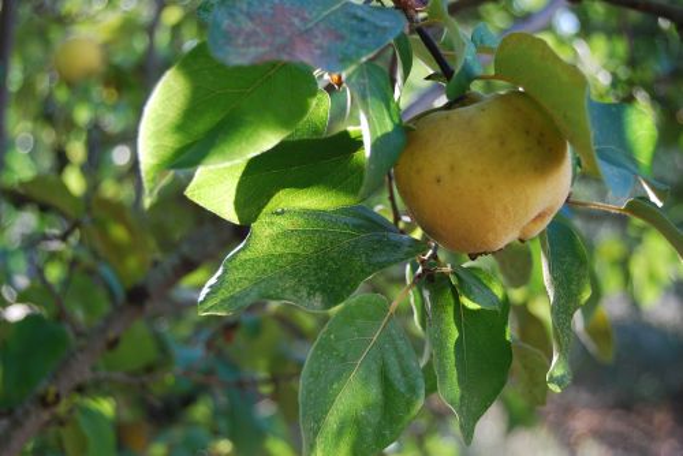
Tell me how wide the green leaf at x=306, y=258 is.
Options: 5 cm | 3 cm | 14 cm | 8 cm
5 cm

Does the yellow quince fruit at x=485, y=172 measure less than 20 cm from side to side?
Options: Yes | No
Yes

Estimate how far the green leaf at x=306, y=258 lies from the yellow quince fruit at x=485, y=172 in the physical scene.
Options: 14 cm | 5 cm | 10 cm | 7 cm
10 cm

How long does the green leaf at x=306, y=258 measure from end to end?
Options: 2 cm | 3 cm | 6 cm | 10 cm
10 cm

